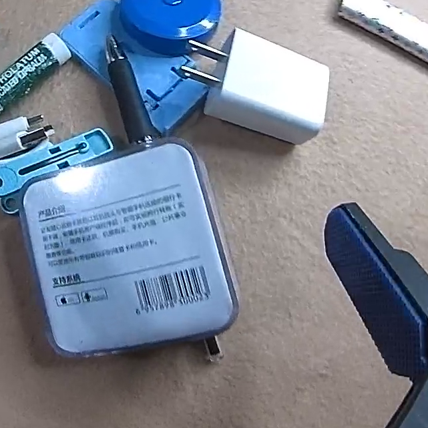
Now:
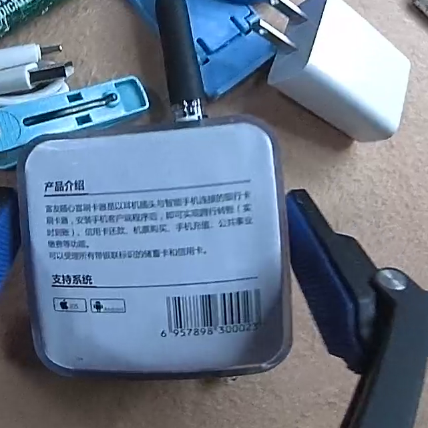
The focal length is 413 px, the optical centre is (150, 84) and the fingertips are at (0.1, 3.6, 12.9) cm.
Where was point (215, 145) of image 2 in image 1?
[150, 162]
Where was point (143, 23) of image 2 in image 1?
[103, 86]
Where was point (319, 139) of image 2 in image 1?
[262, 149]
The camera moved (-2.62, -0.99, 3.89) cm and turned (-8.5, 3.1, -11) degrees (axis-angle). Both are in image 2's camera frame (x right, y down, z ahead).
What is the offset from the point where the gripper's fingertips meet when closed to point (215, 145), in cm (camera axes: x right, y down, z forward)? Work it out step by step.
Same point in image 1: (150, 162)
Lens distortion: small
Corrected for the turn = (150, 162) rotated by (8.5, -3.1, 11) degrees = (119, 97)
Disparity in x = 119 - 215 = -96 px
Pixels from centre = 119 - 150 = -31 px
Depth = (focal length * move right - pixels from centre * move ahead) / disparity = (413 * (-2.62) - (-31) * 3.89) / (-96) = (-1082.06 - (-120.59)) / (-96) = -961.47 / (-96) = 10.0 cm
Right of the camera = (x - centre x) * depth / focal length = (215 - 150) * 10.0 / 413 = 1.6 cm
Down from the camera = (y - centre y) * depth / focal length = (145 - 84) * 10.0 / 413 = 1.5 cm
From the fingertips = (right, down, depth) - fingertips = (1.6, 1.5, 10.0) - (0.1, 3.6, 12.9) = (1.5, -2.1, -2.9) cm
If I closed now, would that point be between the fingertips? no
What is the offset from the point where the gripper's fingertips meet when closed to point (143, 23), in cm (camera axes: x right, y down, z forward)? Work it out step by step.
Same point in image 1: (103, 86)
Lens distortion: small
Corrected for the turn = (103, 86) rotated by (8.5, -3.1, 11) degrees = (86, 13)
Disparity in x = 86 - 143 = -57 px
Pixels from centre = 86 - 150 = -64 px
Depth = (focal length * move right - pixels from centre * move ahead) / disparity = (413 * (-2.62) - (-64) * 3.89) / (-57) = (-1082.06 - (-248.96)) / (-57) = -833.1 / (-57) = 14.6 cm
Right of the camera = (x - centre x) * depth / focal length = (143 - 150) * 14.6 / 413 = -0.2 cm
Down from the camera = (y - centre y) * depth / focal length = (23 - 84) * 14.6 / 413 = -2.2 cm
From the fingertips = (right, down, depth) - fingertips = (-0.2, -2.2, 14.6) - (0.1, 3.6, 12.9) = (-0.3, -5.8, 1.7) cm
If I closed now, would that point be between the fingertips? no
